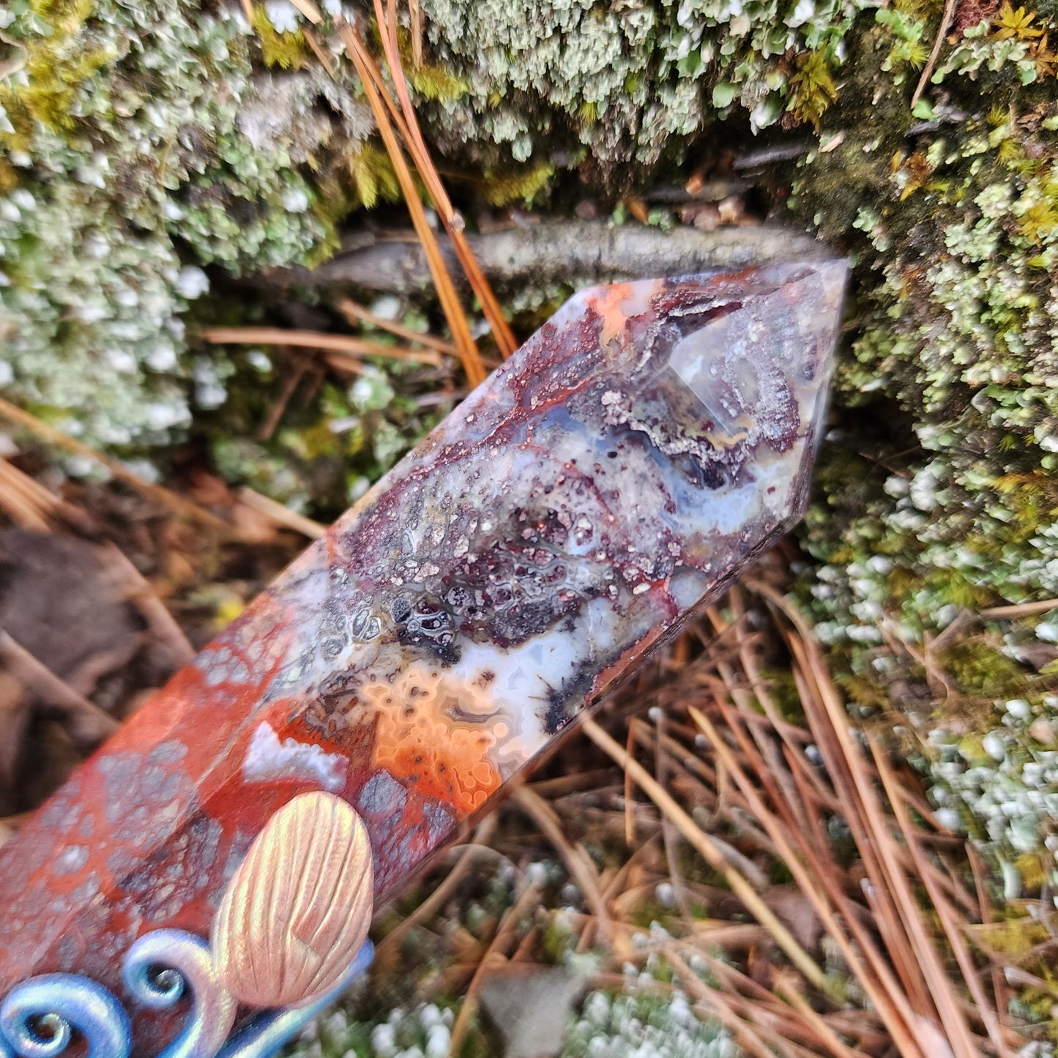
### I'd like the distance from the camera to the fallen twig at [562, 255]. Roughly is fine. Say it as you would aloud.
three inches

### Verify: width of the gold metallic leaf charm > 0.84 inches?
nope

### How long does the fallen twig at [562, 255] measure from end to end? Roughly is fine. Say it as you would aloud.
two inches

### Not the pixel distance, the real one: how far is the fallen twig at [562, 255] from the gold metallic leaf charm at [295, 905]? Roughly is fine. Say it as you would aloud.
two inches

